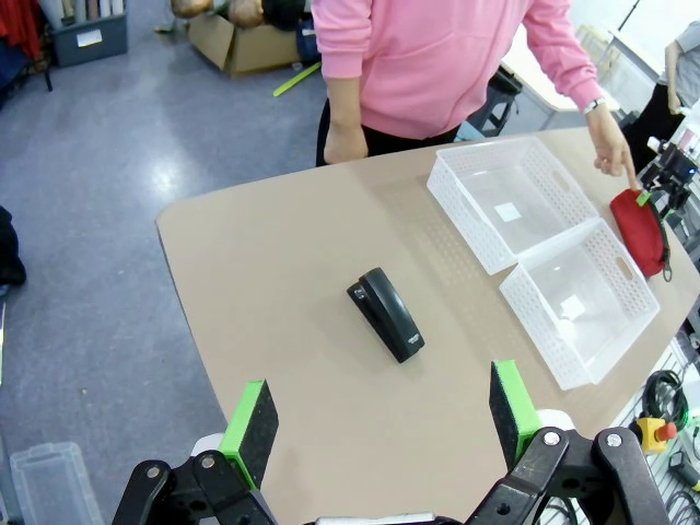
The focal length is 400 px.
Looking at this photo, is the stapler or the pouch farther from where the picture was taken? The pouch, I'd say.
